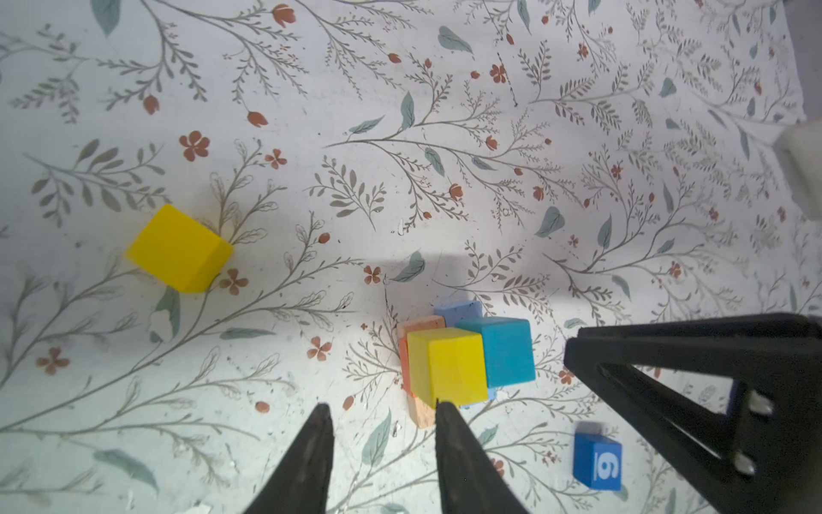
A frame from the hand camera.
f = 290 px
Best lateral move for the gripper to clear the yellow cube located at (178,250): right.
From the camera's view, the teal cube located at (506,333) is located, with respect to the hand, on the right.
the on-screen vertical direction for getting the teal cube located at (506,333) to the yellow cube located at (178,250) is up
